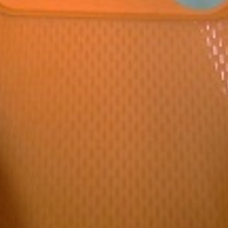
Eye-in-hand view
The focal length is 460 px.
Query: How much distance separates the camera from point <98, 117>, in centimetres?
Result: Close to 9.0 centimetres.
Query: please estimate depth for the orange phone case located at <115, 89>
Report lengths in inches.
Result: 3.6 inches from the camera.
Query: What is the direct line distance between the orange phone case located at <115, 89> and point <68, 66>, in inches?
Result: Estimated: 0.4 inches.
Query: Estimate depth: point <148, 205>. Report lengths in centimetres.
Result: About 8.9 centimetres from the camera.
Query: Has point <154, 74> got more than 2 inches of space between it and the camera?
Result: yes
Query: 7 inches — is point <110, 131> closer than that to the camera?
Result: yes
